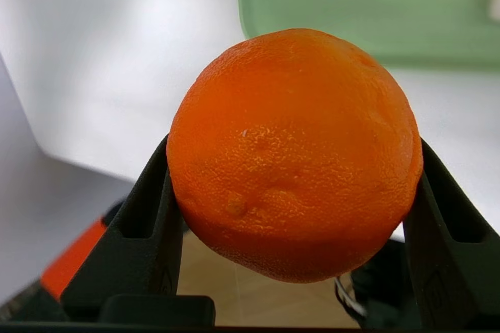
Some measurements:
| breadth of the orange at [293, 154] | 6 cm. |
